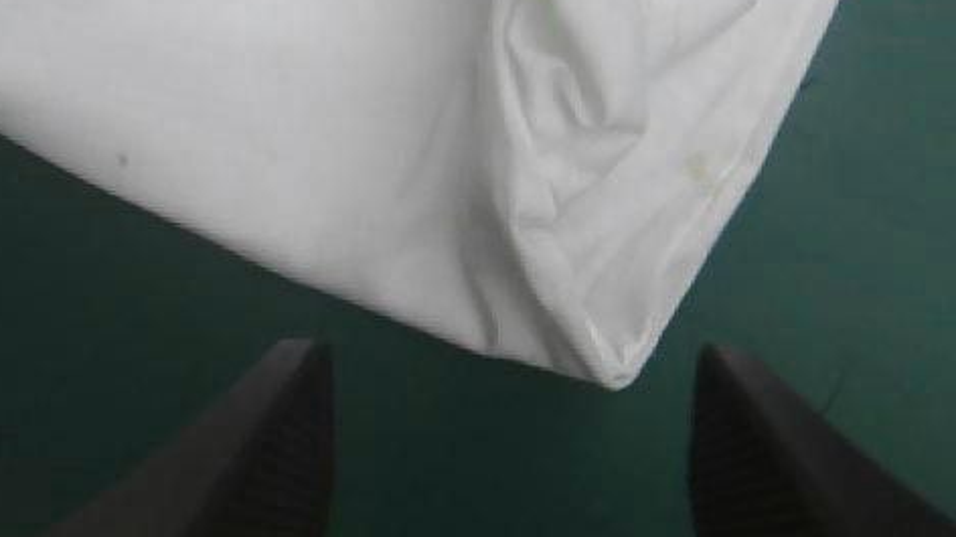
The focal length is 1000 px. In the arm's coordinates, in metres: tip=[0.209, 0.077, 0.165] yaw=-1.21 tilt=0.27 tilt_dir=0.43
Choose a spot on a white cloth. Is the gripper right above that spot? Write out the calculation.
White cloth: pixel (434, 7)
Going straight down, the gripper lands at: (515, 271)
Gap right in the image ~ -0.018 m
Gap up in the image ~ 0.054 m
Image right, in the arm's axes = (cos(yaw), sin(yaw)) = (cos(-1.21), sin(-1.21)) = (0.353, -0.936)
Image up, in the arm's axes = (-sin(yaw), cos(yaw)) = (0.936, 0.353)
Move = gap right * image right + gap up * image up = -0.018 * (0.353, -0.936) + 0.054 * (0.936, 0.353) = (0.044, 0.036) m
Target = tip + move = (0.209, 0.077) + (0.044, 0.036) = (0.253, 0.113) m
Length of the move = sqrt(0.044**2 + 0.036**2) = 0.057 m
Lined up (within 0.02 m)? 0.057 >= 0.02, so no
